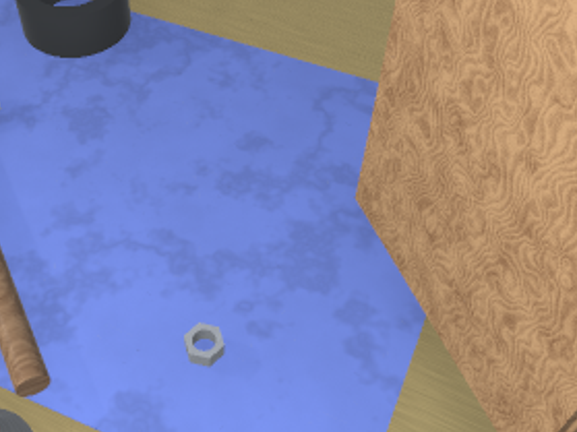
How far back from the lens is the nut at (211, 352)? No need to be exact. about 55 centimetres
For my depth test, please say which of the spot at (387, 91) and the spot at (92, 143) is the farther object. the spot at (92, 143)
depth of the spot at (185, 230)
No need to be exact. about 63 centimetres
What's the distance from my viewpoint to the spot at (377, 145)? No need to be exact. about 59 centimetres
